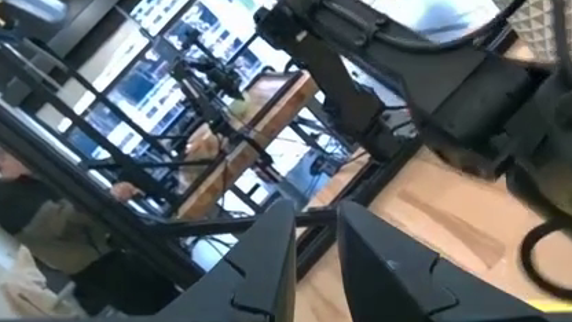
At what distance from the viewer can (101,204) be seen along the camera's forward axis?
63.6cm

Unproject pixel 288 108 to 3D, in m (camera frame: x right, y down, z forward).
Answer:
(0.007, -0.213, 1.785)

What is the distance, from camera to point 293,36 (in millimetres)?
433

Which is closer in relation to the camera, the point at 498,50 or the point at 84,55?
the point at 498,50

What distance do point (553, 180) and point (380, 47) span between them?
0.505 feet

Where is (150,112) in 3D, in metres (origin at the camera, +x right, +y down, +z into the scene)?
(-1.184, -0.429, 3.893)

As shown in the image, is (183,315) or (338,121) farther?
(338,121)

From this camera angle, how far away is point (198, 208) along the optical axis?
1.729 metres

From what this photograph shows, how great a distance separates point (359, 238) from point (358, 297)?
0.043 feet

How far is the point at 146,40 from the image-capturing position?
384.9cm

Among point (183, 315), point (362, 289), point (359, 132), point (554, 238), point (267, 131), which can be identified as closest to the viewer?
point (183, 315)

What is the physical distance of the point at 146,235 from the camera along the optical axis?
0.659 metres

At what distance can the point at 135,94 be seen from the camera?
3842 millimetres

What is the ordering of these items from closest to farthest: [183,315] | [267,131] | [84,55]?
[183,315] → [267,131] → [84,55]

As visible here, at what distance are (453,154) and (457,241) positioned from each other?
0.262 meters

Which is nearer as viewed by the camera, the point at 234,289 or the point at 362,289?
the point at 234,289

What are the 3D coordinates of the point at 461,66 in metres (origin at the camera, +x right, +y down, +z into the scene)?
(0.116, -0.062, 0.294)

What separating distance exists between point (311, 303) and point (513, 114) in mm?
470

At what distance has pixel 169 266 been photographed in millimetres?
674

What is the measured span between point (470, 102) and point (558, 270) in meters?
0.222

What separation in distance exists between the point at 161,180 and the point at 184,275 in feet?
4.265

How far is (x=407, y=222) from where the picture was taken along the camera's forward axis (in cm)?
62.3

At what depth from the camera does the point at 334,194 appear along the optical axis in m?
0.814
